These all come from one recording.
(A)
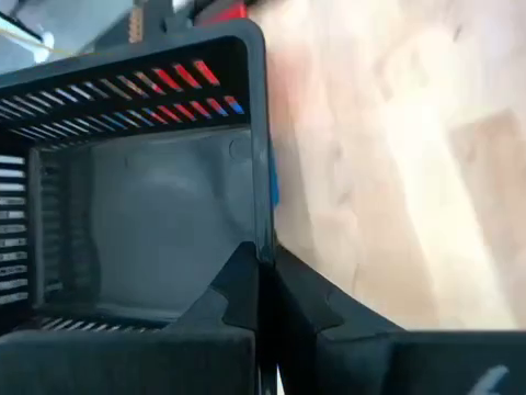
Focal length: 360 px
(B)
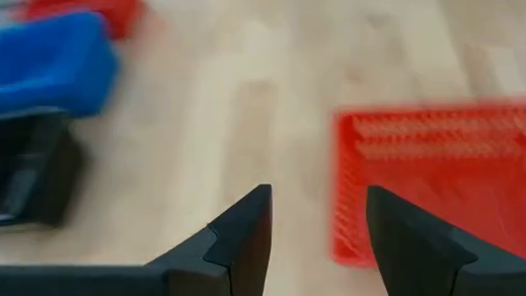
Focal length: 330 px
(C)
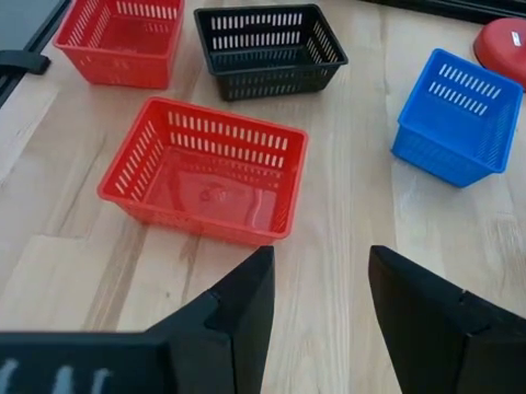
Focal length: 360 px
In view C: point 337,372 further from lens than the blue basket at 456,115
No.
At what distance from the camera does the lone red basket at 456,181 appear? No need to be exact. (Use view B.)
Around 10 in.
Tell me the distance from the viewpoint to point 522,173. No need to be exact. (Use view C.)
Around 16 in.
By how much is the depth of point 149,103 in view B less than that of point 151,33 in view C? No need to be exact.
3 in.
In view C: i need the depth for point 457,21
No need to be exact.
Around 22 in.
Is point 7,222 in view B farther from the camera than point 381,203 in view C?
No.
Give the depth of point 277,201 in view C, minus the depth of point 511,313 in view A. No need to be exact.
3 in.
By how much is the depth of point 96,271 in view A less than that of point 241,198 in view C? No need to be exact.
7 in.
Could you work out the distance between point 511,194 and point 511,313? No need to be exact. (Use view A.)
Around 4 in.
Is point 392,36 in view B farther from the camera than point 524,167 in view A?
Yes.
